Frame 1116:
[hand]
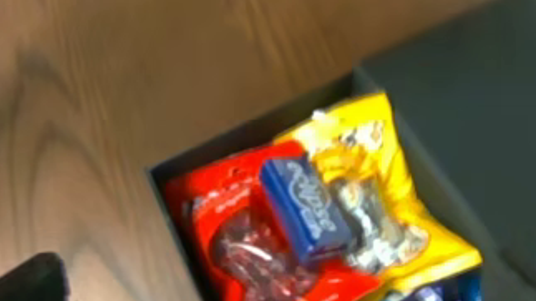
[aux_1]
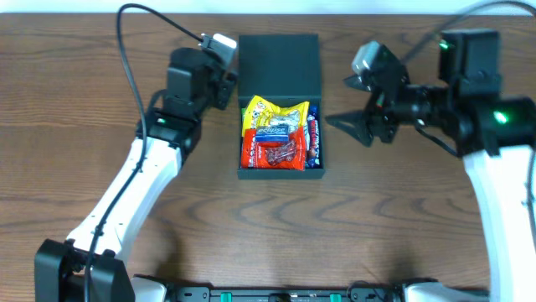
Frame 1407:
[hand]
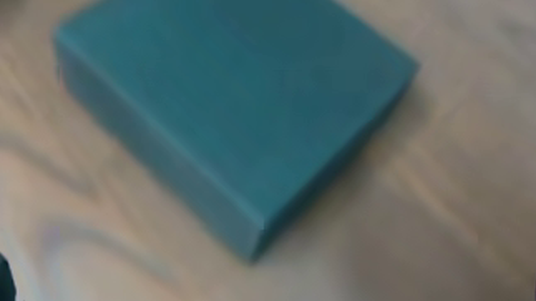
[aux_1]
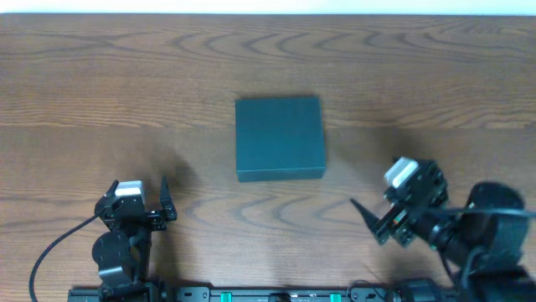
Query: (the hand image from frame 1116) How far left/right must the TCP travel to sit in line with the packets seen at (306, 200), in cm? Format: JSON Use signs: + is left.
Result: {"left_cm": -2.5}
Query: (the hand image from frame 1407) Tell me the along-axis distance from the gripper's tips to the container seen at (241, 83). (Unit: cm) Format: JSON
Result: {"value_cm": 26.4}
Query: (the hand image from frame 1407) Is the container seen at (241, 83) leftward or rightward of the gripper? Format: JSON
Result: {"value": "left"}
